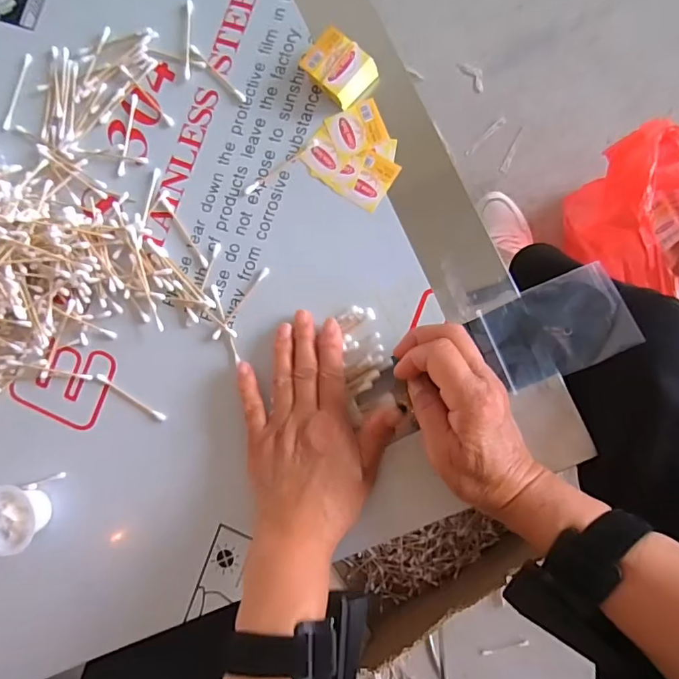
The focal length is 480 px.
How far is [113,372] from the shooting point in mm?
418

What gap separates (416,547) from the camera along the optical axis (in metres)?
0.74

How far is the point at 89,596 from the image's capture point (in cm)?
41.2

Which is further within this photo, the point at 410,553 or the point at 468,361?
the point at 410,553

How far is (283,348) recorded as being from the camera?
0.38 meters

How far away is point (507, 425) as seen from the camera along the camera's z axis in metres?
0.30

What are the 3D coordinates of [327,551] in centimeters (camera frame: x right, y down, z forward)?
(-0.8, 14.1, 32.4)

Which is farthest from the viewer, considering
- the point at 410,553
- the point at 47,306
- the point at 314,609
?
the point at 410,553

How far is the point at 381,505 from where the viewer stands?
1.209 feet

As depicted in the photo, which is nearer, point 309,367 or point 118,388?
point 309,367

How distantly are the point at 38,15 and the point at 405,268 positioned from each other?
1.388ft

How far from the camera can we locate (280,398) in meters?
0.37

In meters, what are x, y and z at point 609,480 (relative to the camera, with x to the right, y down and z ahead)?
(0.187, 0.097, 0.332)

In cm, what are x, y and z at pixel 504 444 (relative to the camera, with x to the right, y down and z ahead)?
(10.3, 6.5, 30.0)

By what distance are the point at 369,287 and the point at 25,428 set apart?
32.5cm

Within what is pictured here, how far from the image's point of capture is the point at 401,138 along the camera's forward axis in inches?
15.09

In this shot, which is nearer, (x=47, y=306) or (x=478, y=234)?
(x=478, y=234)

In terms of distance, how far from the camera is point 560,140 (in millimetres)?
795

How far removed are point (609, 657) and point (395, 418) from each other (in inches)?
7.41

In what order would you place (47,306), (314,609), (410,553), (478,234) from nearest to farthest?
(314,609) → (478,234) → (47,306) → (410,553)

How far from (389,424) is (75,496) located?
278 millimetres

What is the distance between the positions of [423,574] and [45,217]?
67.9 centimetres

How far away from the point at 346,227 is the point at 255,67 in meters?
0.16
